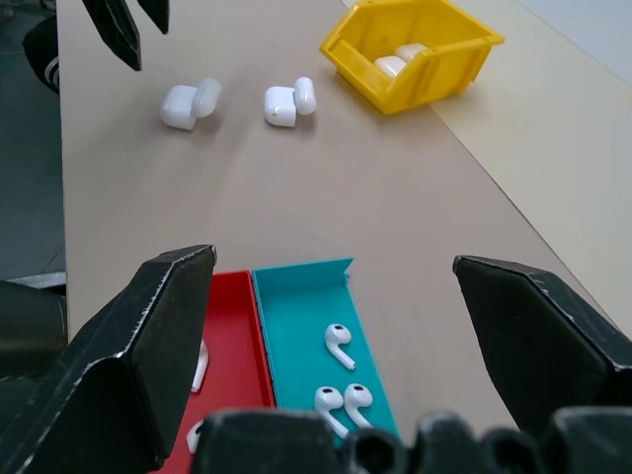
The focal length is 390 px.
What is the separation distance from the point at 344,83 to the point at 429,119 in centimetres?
10.7

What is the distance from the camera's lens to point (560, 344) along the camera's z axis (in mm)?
64

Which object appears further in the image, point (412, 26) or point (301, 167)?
point (412, 26)

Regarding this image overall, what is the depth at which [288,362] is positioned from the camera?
0.803ft

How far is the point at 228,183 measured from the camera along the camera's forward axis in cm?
33.7

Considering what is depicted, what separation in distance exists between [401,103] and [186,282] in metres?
0.40

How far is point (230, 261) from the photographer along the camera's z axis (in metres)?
0.29

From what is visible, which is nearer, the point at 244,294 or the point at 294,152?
the point at 244,294

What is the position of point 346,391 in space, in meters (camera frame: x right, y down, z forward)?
(0.021, 0.095, 0.236)

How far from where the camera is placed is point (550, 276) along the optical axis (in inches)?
2.86

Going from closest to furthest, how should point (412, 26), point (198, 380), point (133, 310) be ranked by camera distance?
point (133, 310), point (198, 380), point (412, 26)

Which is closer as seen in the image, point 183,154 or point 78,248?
point 78,248

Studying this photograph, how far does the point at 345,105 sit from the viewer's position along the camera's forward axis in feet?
1.42

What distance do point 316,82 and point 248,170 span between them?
0.550ft

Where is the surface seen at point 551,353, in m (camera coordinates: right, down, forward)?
(0.041, 0.020, 0.066)

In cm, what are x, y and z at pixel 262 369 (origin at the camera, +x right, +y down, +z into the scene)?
(-2.8, 7.8, 22.5)

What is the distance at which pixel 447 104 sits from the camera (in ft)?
1.53

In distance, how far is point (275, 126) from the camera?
39.2cm

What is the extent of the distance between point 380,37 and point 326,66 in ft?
0.25

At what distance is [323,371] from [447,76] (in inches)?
14.08

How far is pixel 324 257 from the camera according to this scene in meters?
0.30

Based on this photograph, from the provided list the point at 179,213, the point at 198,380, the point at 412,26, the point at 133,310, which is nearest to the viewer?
the point at 133,310

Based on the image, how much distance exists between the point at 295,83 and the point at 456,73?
0.619ft
